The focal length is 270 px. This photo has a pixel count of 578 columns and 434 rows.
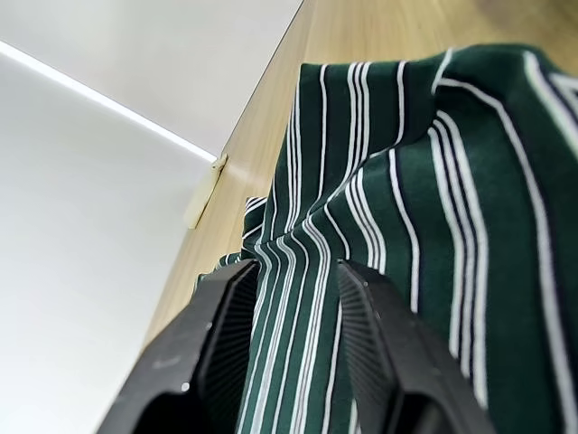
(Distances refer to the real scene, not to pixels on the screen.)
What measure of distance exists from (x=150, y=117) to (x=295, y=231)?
3.114 ft

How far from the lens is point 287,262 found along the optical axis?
0.215 m

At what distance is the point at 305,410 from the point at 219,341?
0.108 meters

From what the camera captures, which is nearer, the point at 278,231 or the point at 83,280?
the point at 278,231

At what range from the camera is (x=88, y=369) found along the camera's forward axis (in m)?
0.587

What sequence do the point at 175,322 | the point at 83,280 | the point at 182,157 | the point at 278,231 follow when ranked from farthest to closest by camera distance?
the point at 182,157 > the point at 83,280 > the point at 278,231 > the point at 175,322

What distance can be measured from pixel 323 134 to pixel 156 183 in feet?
2.596

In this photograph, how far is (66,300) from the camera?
0.610 m

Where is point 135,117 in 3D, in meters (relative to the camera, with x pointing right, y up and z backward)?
(-0.521, 0.389, -0.909)

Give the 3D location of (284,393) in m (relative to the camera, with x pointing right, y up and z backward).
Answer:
(-0.005, -0.095, -0.163)

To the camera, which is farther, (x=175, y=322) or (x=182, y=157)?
(x=182, y=157)

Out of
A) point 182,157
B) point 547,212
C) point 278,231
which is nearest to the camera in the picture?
point 547,212

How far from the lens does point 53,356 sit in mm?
556

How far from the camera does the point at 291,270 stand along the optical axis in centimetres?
20.6

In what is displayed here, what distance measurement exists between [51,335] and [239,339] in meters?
0.721

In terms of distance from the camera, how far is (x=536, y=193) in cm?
9.0

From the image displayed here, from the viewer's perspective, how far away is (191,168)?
92.9 cm

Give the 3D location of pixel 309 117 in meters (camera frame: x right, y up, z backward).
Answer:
(0.012, 0.083, -0.195)

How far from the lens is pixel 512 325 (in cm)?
8.6

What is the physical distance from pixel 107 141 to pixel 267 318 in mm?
876

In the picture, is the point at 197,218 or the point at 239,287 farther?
the point at 197,218

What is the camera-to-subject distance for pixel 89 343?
60.6 cm

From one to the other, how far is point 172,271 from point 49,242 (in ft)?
0.913
